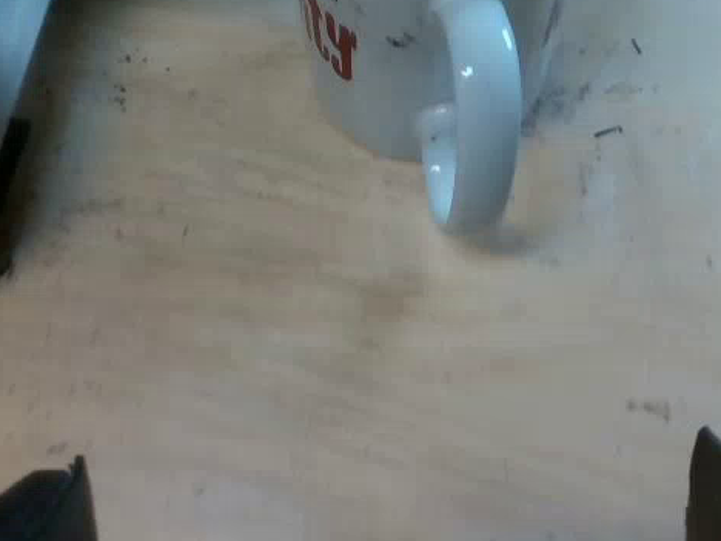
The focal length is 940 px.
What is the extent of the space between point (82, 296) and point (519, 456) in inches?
5.66

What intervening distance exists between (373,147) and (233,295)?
69mm

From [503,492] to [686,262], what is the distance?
97mm

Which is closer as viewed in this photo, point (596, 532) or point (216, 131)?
point (596, 532)

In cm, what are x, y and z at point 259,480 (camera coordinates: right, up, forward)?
(-2.9, -6.0, 26.9)

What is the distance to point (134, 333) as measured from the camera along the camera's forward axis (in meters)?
0.292

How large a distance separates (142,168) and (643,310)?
0.170 meters

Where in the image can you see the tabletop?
(367, 376)

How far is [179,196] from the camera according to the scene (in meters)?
0.314

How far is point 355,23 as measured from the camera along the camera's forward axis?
0.856 feet

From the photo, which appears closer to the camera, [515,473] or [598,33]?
[515,473]

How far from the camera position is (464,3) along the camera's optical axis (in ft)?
0.781

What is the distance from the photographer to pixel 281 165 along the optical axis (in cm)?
32.0

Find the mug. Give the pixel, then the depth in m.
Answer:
[398,37], 0.259 m

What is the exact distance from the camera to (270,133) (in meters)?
0.326

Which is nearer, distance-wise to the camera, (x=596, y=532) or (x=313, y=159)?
(x=596, y=532)

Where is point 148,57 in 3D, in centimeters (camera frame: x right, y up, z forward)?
(-7.5, 7.5, 34.1)

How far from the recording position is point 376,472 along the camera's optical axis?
10.62 inches

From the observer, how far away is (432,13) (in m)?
0.248
